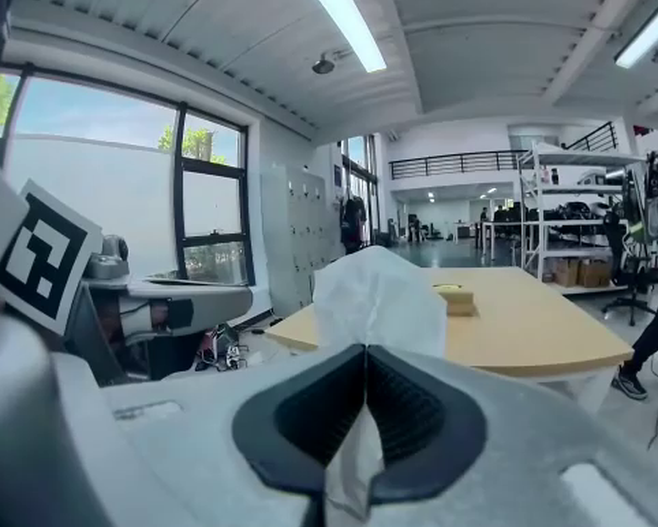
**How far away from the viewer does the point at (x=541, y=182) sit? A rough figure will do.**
Looks like 1.44 m.

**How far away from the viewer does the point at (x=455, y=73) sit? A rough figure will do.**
Looks like 1.50 m.

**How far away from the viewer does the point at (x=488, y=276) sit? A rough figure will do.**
Looks like 0.91 m.

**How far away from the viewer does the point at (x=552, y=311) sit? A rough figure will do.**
Looks like 0.43 m.

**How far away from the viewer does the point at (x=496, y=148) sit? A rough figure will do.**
Looks like 3.27 m.

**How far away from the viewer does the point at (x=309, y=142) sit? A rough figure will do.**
Looks like 3.20 m.

